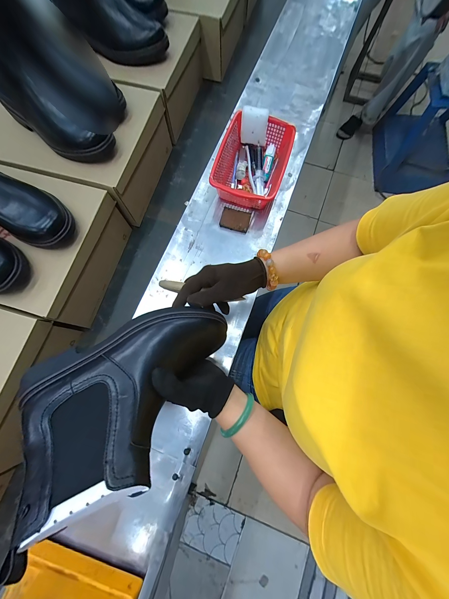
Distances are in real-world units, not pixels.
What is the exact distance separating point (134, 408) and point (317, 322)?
220 mm

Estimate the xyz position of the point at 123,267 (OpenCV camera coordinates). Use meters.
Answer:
(-0.235, -0.074, 0.521)

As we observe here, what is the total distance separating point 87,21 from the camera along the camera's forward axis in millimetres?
486

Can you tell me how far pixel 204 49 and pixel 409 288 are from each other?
0.804 m

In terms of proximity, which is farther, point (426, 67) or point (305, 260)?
point (426, 67)

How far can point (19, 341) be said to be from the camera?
353 millimetres

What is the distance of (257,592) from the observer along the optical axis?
3.161ft

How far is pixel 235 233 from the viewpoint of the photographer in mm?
522

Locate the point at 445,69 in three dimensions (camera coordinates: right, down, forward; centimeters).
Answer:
(102.7, -106.6, 103.8)

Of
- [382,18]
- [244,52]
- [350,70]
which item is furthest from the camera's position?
[350,70]

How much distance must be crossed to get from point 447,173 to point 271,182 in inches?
59.48

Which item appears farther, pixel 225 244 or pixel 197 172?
pixel 197 172

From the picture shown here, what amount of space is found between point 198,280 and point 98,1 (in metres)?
0.613

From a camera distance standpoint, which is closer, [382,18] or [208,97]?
[208,97]

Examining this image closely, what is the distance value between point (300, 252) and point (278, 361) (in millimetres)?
188

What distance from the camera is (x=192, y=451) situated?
1.370ft

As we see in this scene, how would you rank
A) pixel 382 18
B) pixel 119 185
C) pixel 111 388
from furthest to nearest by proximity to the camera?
pixel 382 18, pixel 119 185, pixel 111 388

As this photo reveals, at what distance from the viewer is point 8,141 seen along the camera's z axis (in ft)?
1.470

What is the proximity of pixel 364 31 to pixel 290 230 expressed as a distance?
1.223 metres

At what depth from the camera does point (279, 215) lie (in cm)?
53.9

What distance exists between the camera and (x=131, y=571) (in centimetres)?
36.7

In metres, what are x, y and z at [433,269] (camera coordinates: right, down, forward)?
(0.174, -0.025, 0.187)

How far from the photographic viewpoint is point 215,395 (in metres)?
0.316
